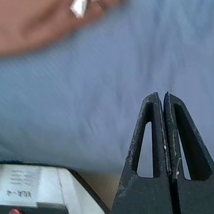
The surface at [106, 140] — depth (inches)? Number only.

15

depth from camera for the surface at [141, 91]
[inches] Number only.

14

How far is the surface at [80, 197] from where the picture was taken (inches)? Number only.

26

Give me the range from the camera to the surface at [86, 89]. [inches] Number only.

15

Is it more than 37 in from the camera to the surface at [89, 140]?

no

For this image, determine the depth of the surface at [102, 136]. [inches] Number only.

15

